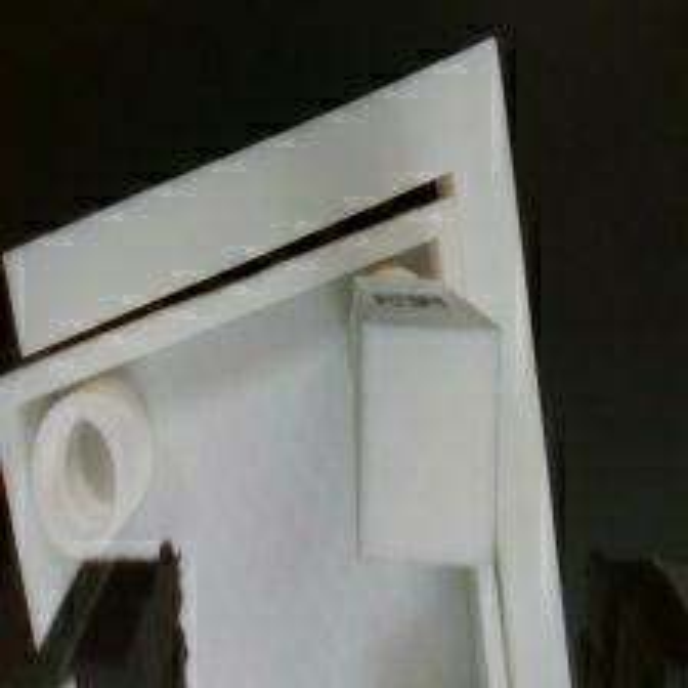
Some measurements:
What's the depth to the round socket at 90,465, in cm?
19.5 centimeters

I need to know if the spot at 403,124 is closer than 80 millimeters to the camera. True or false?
false

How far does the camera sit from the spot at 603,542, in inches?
8.0 inches

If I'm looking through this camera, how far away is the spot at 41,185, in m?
0.189 meters

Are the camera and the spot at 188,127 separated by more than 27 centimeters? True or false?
false

